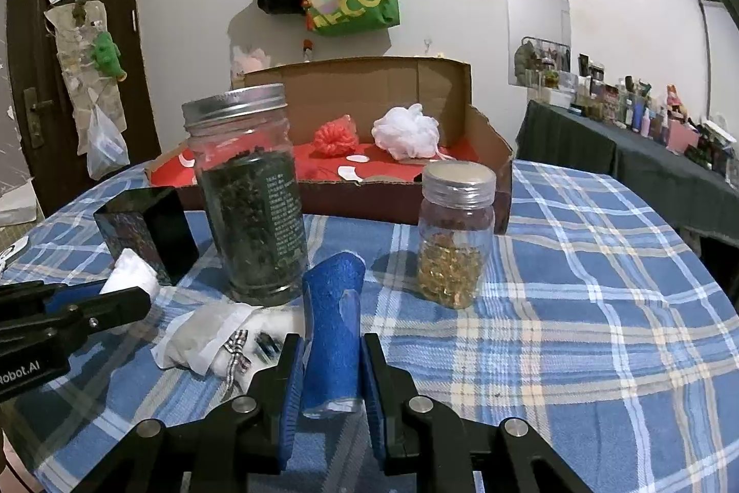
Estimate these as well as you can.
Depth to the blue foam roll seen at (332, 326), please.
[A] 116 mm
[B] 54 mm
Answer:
[A]
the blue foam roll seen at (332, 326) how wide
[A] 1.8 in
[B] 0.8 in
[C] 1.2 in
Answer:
[B]
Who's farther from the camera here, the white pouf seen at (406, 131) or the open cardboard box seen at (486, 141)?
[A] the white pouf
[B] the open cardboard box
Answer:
[A]
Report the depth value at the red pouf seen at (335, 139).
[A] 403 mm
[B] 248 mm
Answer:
[A]
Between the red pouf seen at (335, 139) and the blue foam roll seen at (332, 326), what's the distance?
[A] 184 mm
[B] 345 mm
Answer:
[B]
